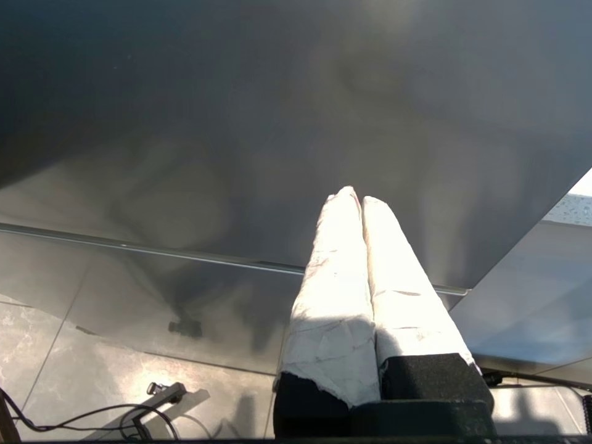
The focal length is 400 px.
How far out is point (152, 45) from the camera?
203 mm

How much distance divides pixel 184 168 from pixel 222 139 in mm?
49

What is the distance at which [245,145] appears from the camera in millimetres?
252

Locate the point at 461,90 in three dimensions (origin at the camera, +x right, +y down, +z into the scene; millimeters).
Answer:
(80, -63, 188)

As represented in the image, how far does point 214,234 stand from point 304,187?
11.8 centimetres

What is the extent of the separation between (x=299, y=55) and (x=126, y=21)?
0.273ft

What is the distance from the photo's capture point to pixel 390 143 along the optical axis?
226 mm

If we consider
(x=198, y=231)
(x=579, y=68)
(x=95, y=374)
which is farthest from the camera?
(x=95, y=374)

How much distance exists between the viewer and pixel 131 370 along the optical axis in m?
0.980

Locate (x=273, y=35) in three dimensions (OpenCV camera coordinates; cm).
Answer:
(-1.0, -8.5, 18.4)

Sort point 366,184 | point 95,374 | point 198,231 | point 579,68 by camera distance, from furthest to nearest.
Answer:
point 95,374
point 198,231
point 366,184
point 579,68

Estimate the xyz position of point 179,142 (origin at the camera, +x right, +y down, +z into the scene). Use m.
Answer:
(-0.074, -0.051, 0.262)

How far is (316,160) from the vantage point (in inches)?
9.83

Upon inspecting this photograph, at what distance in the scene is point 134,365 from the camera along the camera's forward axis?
985 millimetres

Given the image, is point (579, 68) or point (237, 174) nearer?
point (579, 68)

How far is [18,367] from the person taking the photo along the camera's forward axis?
3.305 ft

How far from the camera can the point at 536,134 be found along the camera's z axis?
200mm

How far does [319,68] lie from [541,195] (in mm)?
158

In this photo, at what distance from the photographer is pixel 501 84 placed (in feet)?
0.596

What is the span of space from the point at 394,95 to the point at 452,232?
0.132 meters

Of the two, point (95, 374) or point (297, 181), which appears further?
point (95, 374)

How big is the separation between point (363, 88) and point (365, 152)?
0.046 meters

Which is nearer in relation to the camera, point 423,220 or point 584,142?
point 584,142
